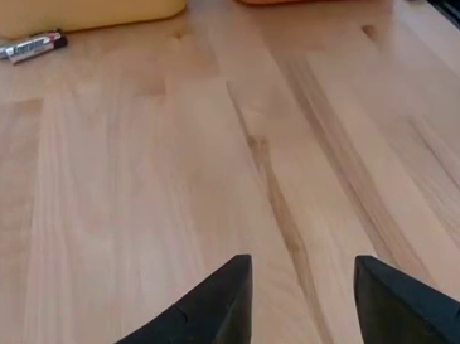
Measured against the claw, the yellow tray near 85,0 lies left.
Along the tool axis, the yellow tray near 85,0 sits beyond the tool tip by 28.9 cm.
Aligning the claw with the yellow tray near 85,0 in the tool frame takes 16.9 cm to the left and 10.1 cm up.
